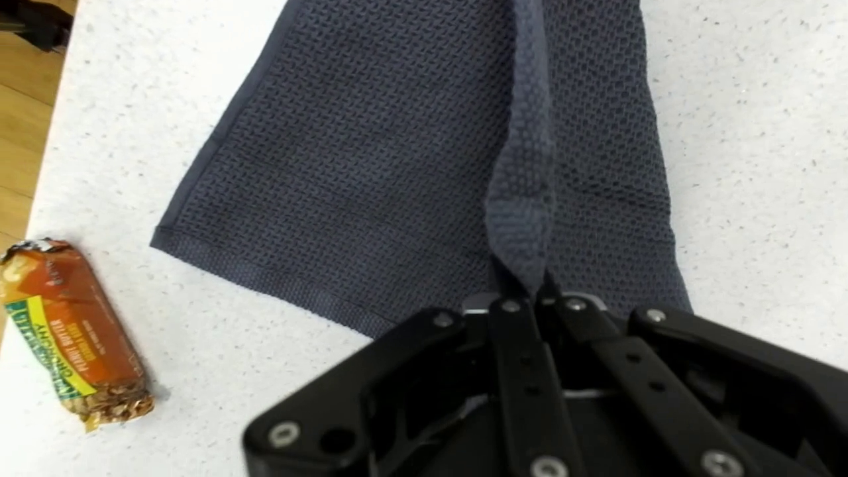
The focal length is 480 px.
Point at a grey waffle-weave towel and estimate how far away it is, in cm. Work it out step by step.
Location: (434, 138)
Edge pixels: (190, 168), (664, 168)
Span in pixels = 664 − 190 = 474 px
Actual span ≈ 25.4 cm
Distance from the camera = focal length × actual span / span in pixels = 480 × 25.4 / 474 = 25.7 cm
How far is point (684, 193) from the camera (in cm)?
28.7
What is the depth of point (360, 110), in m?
0.258
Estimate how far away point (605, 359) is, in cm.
9.8
